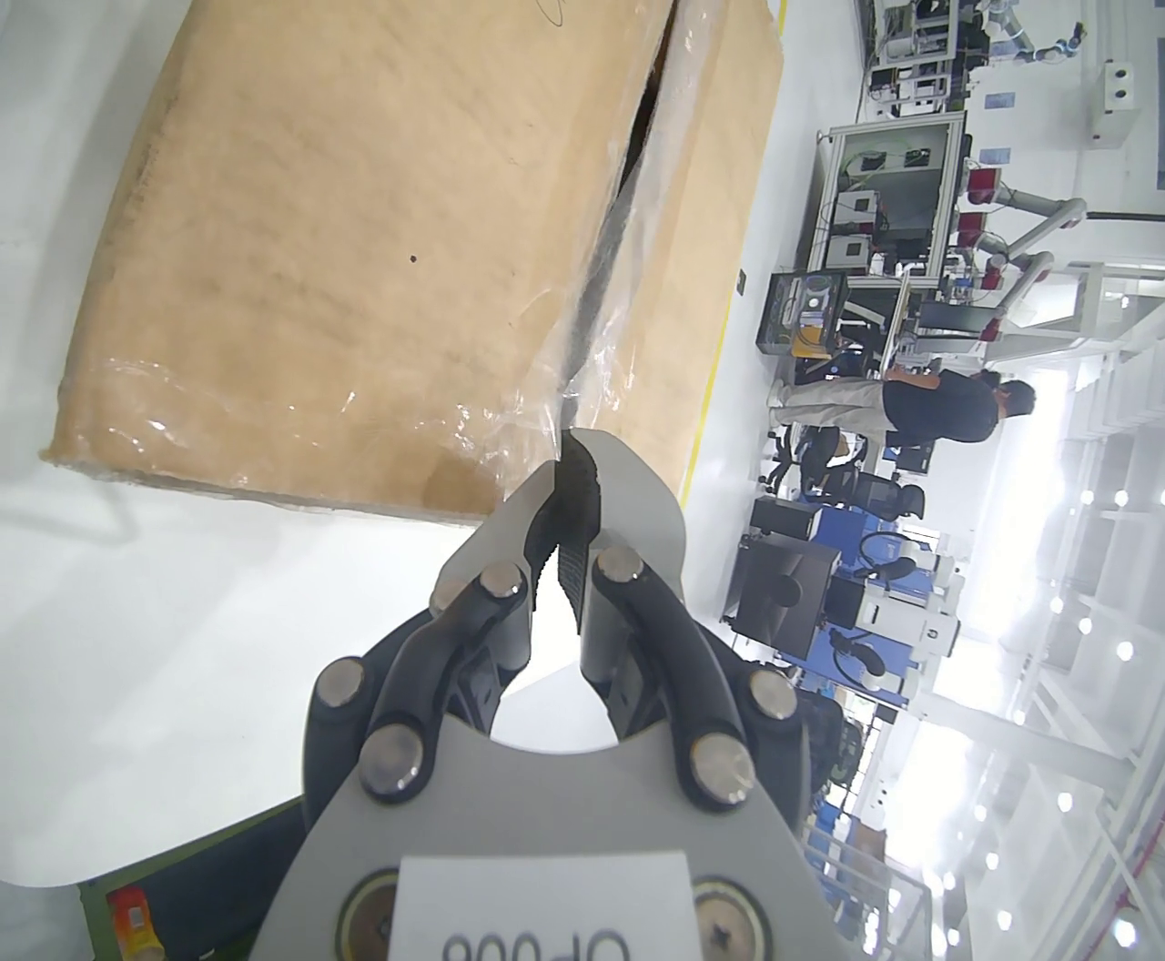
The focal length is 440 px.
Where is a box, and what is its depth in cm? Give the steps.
Position in the image: (366, 273)
Endpoints: (124, 167), (581, 291)
Size in the image = √((581 - 124)² + (291 - 167)²) = 474 px
Physical size ≈ 12.4 cm
Depth = focal length × physical size / size in the image = 440 × 12.4 / 474 = 11.5 cm
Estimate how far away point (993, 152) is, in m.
4.442
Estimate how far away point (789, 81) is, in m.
2.349
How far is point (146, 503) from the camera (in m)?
0.202
